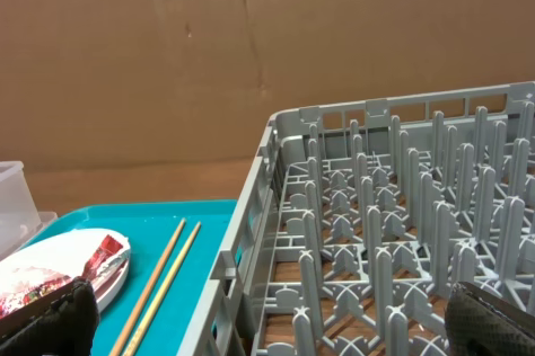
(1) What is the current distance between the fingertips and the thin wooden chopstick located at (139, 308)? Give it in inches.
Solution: 12.0
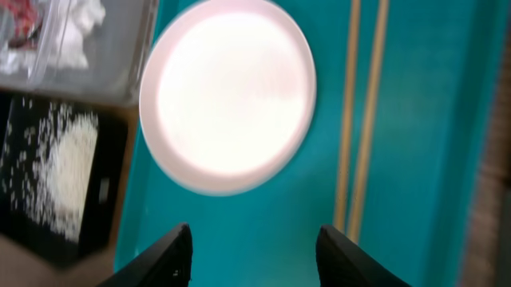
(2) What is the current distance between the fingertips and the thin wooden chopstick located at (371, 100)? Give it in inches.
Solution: 6.5
